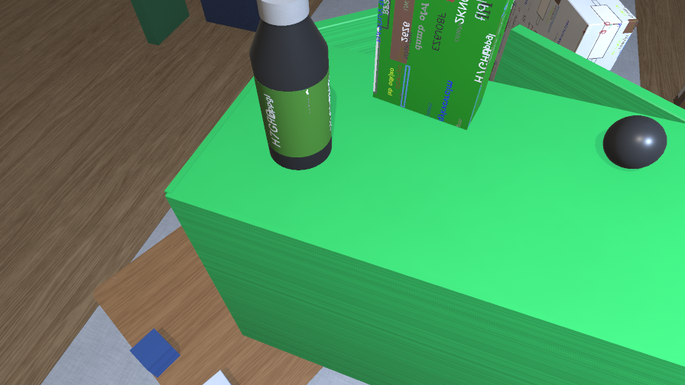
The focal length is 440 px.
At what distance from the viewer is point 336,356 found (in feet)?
1.592

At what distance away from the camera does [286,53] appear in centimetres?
26.0

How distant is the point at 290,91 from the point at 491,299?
0.182 m

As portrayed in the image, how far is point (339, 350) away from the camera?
463mm

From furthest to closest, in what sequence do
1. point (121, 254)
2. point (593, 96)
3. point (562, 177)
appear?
point (121, 254), point (593, 96), point (562, 177)

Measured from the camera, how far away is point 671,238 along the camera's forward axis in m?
0.299

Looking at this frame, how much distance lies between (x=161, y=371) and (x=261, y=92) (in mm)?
414

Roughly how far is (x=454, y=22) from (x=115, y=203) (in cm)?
189.2

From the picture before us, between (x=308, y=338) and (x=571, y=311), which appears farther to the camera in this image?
(x=308, y=338)

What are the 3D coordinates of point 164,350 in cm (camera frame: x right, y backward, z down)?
(-21.2, -52.0, 18.8)

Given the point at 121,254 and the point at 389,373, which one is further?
the point at 121,254

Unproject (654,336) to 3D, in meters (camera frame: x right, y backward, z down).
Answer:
(0.185, -0.258, 0.085)

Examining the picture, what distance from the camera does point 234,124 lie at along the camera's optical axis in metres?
0.369

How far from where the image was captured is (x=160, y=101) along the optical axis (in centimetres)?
225.4

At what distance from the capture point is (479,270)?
0.285m

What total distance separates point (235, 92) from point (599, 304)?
2232 mm

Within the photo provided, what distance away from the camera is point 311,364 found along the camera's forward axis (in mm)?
543
